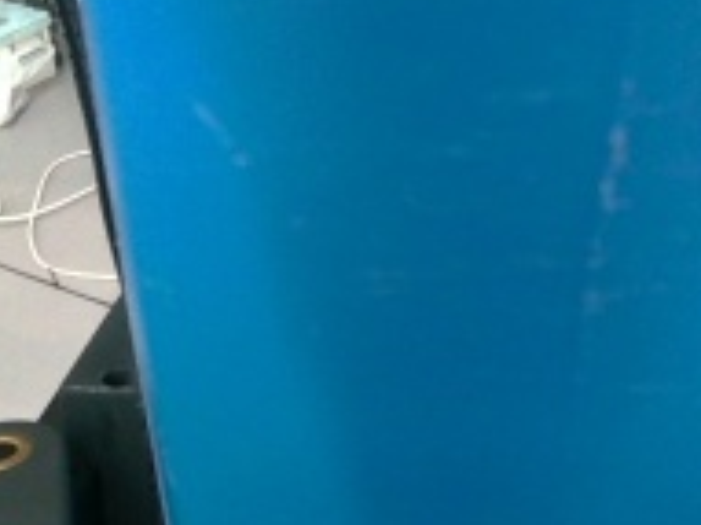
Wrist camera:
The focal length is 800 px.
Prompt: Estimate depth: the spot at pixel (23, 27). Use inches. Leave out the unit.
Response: 82.7

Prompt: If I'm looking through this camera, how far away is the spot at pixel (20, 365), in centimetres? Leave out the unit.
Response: 133.7

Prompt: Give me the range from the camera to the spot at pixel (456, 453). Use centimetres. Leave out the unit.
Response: 5.3

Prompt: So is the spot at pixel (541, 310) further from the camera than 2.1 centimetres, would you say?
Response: yes

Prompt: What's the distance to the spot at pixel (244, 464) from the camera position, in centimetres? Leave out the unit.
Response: 5.6

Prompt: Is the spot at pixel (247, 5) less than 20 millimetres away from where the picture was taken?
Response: no

